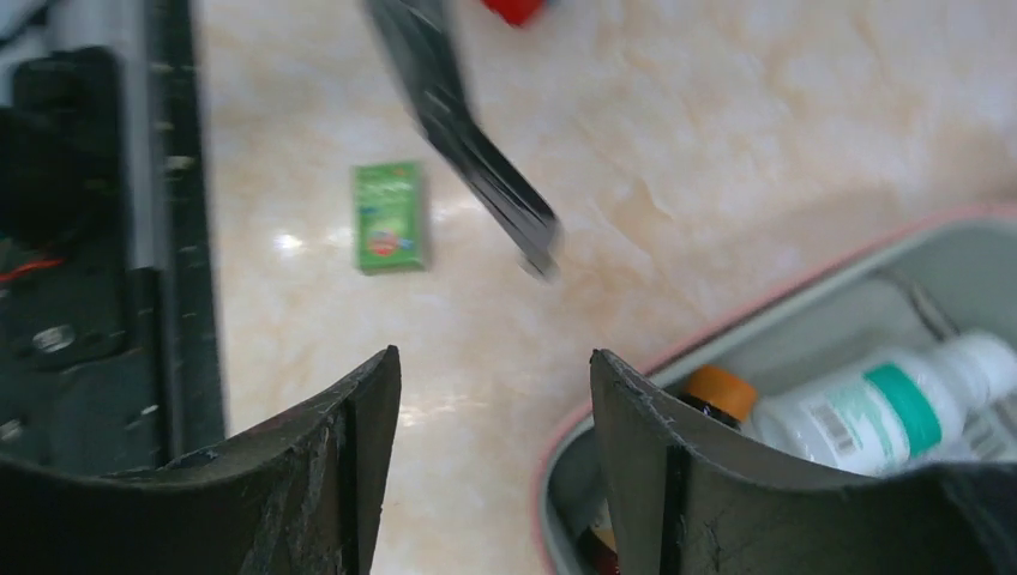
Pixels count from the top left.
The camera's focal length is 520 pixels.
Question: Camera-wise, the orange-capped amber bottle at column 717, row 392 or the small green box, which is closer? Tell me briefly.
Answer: Closer: the orange-capped amber bottle

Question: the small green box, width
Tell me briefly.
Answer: Around 39 mm, I'd say.

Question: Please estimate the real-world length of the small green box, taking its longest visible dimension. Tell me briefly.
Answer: 60 mm end to end.

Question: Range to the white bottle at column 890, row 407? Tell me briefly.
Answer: Approximately 207 mm.

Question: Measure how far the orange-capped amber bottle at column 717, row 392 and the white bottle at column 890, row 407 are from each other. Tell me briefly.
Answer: Around 66 mm.

